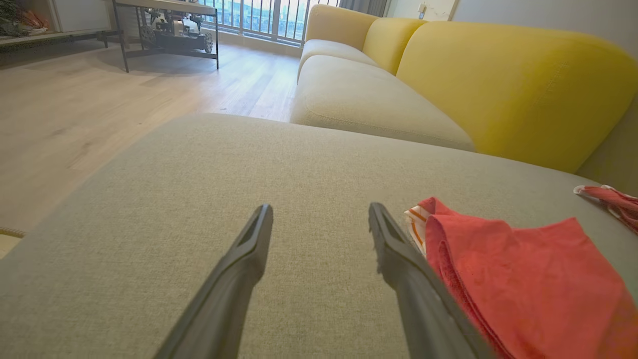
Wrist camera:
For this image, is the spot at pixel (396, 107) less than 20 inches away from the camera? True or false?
false
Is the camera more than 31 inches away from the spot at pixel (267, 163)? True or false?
false
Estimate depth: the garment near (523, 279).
From the lens, the garment near (523, 279) is about 8.0 inches away.
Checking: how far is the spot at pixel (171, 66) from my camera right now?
From the lens, the spot at pixel (171, 66) is about 75.4 inches away.
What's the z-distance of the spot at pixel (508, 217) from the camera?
The depth of the spot at pixel (508, 217) is 12.2 inches.
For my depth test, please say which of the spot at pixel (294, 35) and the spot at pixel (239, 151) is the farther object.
For the spot at pixel (294, 35) versus the spot at pixel (239, 151), the deeper object is the spot at pixel (294, 35).
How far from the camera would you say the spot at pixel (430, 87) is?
The spot at pixel (430, 87) appears at a camera distance of 43.7 inches.
